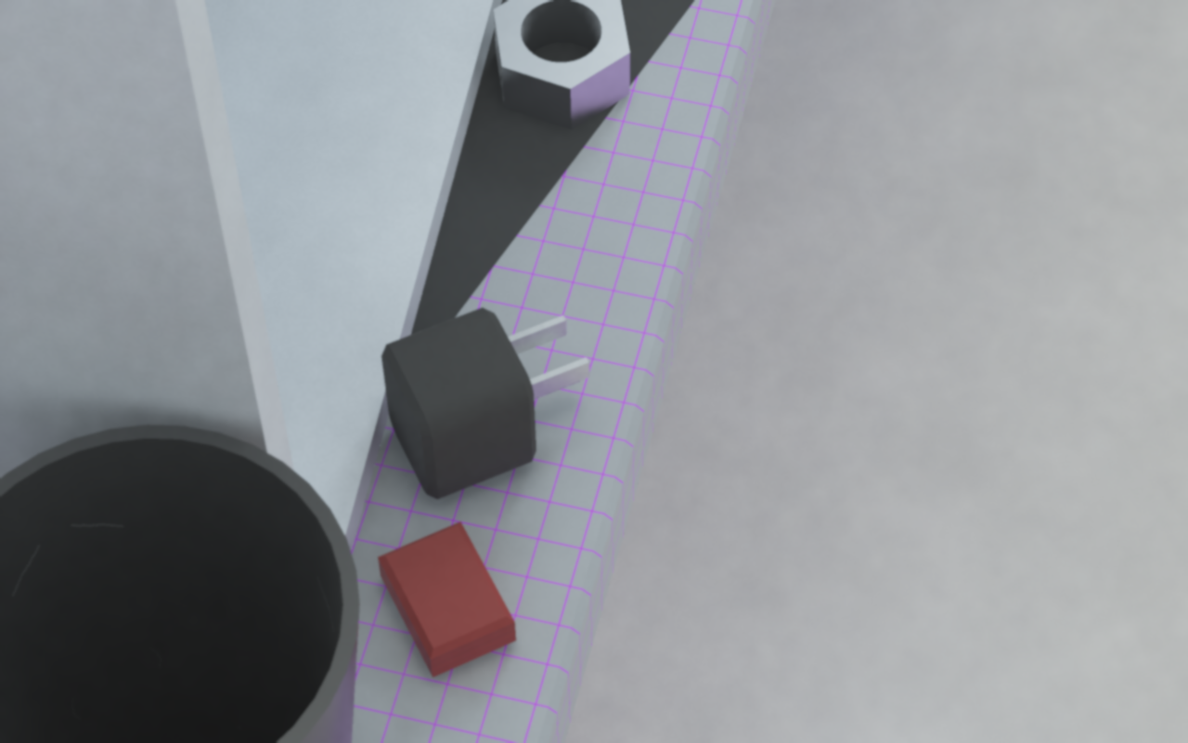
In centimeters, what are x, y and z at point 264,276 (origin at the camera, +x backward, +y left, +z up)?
(-67.5, 7.9, 2.3)

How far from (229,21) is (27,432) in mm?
193

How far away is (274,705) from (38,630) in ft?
0.202

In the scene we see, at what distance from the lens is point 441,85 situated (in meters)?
0.705

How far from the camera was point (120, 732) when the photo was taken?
0.597 meters

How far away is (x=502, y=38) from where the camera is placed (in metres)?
0.706

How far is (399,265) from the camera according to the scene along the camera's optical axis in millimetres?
676

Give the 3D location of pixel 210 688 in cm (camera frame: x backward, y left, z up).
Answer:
(-59.7, 8.1, -6.7)

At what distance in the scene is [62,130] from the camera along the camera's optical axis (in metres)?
0.464

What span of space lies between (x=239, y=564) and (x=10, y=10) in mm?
152

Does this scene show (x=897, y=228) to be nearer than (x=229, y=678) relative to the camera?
No

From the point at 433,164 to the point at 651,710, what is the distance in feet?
2.995

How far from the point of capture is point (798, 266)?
5.681 feet

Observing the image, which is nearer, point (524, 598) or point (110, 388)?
point (110, 388)

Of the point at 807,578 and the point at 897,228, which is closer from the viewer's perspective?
the point at 807,578

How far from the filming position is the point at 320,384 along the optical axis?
2.159ft

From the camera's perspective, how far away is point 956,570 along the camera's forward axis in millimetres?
1616
